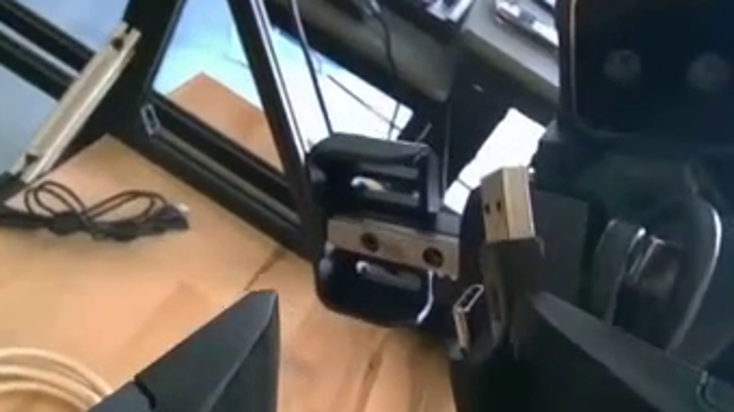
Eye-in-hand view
Prompt: How far from the camera would you say the spot at pixel 480,160 is? Measure in cm. Just the number.
Response: 97.3

Prompt: Which of the spot at pixel 78,5 and the spot at pixel 665,408 is at the front, depth-wise?
Response: spot at pixel 665,408

Prompt: In this picture, how far from the camera is the spot at pixel 350,290? Measure in cm. Just the number.
Response: 22.0

Prompt: Work out how far the spot at pixel 31,195 is from the camera's viewpoint. Measure in cm. Just the number.
Response: 53.2

